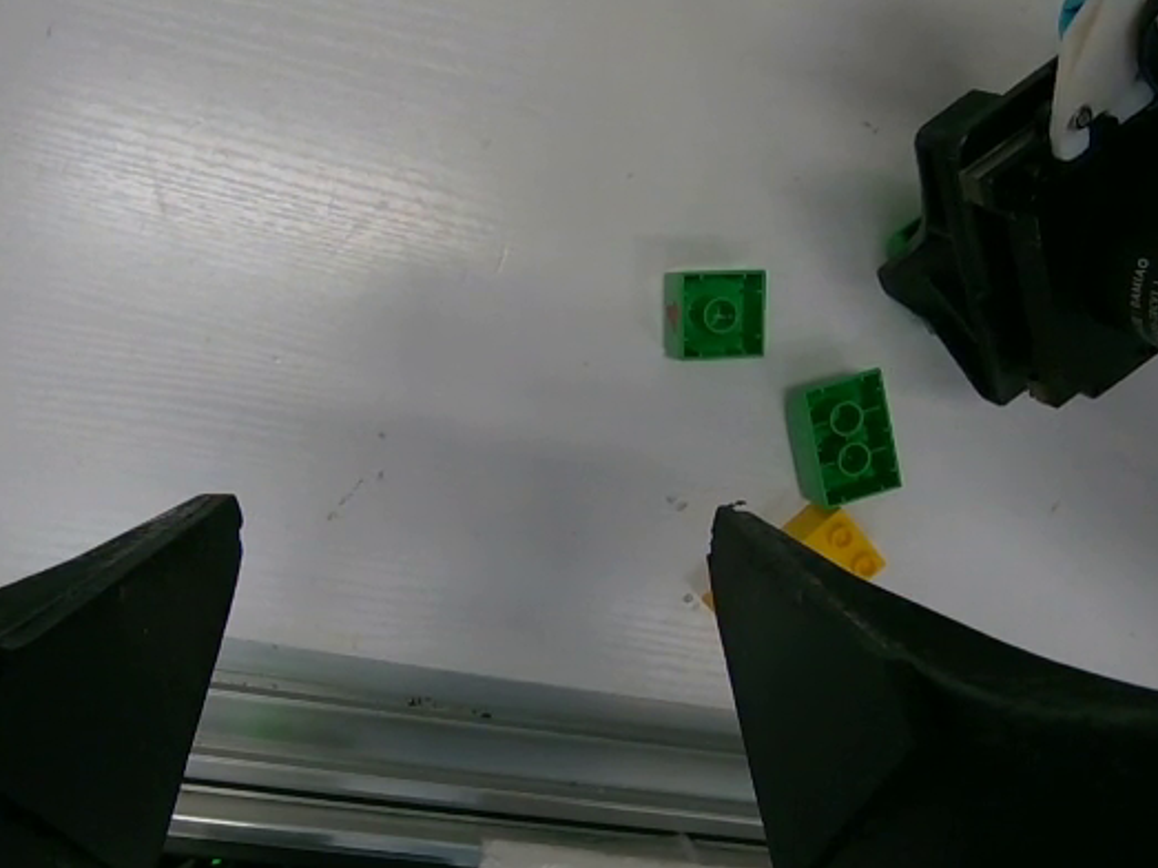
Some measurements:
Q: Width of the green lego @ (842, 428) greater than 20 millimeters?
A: yep
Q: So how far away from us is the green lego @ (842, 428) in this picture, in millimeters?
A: roughly 327 millimeters
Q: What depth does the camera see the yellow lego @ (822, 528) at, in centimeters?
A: roughly 33.3 centimeters
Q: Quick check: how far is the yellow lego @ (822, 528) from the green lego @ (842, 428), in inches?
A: roughly 1.5 inches
